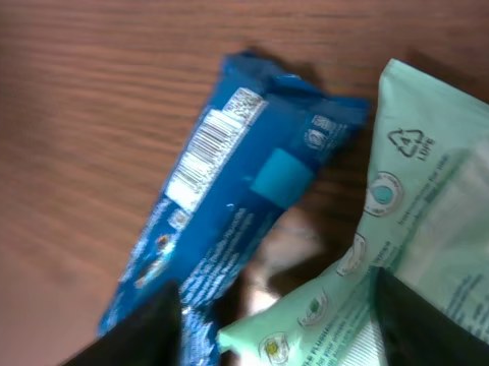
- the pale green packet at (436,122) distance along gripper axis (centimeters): 1.8
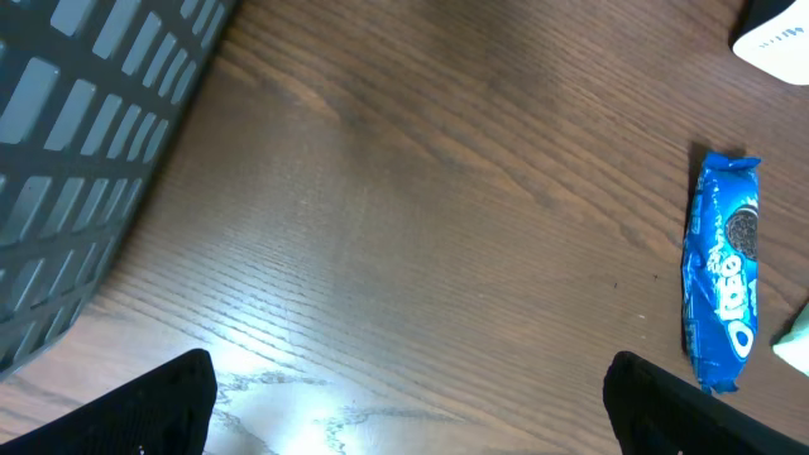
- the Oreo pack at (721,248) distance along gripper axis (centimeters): 21.9
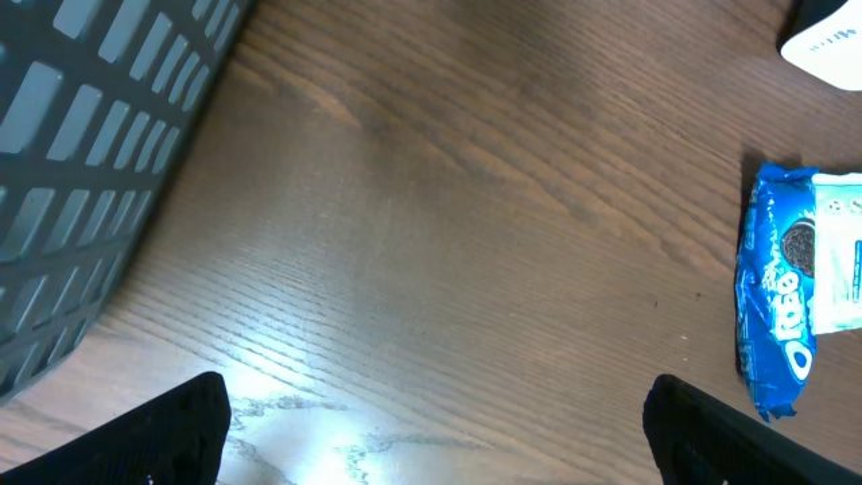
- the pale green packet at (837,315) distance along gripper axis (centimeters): 21.5
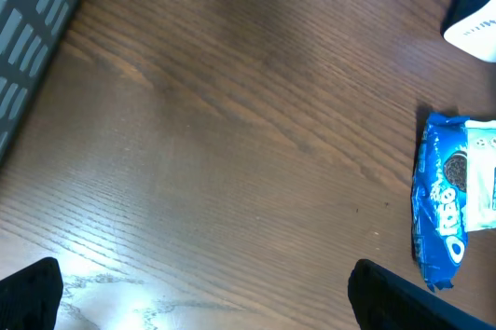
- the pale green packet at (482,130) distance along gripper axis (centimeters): 25.7
